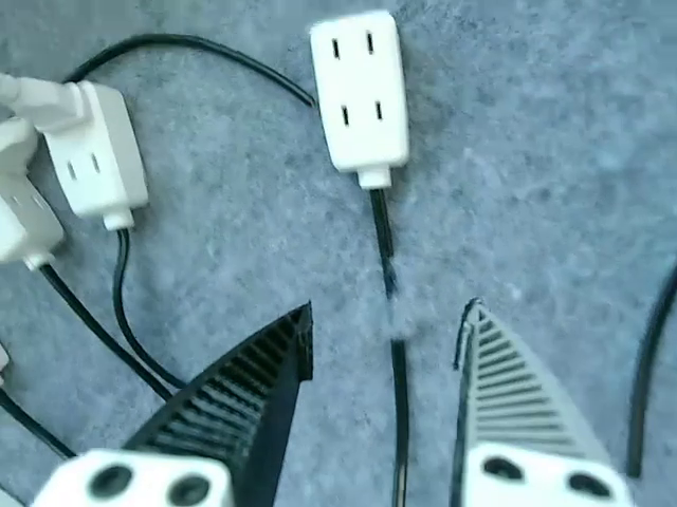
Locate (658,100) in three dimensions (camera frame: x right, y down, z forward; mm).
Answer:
(109, -52, 162)

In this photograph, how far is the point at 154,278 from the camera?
217 mm

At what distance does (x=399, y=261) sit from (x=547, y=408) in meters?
0.106

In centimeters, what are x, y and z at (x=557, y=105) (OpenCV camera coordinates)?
(7.7, -5.2, 16.9)

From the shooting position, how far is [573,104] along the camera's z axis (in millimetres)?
168

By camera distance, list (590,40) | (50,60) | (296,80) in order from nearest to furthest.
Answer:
1. (590,40)
2. (296,80)
3. (50,60)

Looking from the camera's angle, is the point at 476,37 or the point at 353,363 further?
the point at 353,363

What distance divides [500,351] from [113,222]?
16.6 cm

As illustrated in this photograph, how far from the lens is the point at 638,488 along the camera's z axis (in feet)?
0.600

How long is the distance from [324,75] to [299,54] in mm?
30

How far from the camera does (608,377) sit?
0.180 meters

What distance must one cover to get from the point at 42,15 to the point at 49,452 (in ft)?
0.703

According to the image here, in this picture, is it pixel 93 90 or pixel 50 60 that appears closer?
pixel 93 90

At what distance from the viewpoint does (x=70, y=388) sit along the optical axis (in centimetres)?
23.9

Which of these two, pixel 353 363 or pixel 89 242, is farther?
pixel 89 242

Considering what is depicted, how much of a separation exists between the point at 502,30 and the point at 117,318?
7.61 inches

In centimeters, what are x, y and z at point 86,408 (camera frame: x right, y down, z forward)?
(-12.5, 7.7, 23.9)

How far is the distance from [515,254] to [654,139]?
0.059 meters

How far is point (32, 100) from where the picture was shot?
17.0 centimetres

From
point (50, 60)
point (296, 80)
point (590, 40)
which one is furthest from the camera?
point (50, 60)

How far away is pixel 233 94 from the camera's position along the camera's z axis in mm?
195

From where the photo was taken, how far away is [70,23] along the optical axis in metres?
0.207

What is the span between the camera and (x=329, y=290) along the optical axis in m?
0.199
